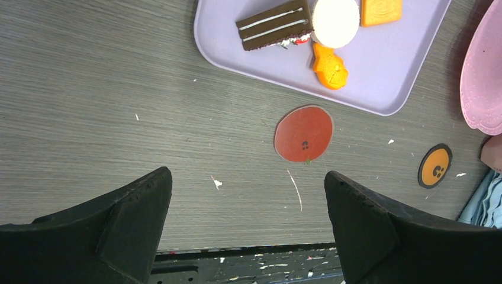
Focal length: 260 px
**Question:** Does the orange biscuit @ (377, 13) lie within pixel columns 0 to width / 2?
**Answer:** No

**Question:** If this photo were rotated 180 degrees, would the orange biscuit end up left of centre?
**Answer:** Yes

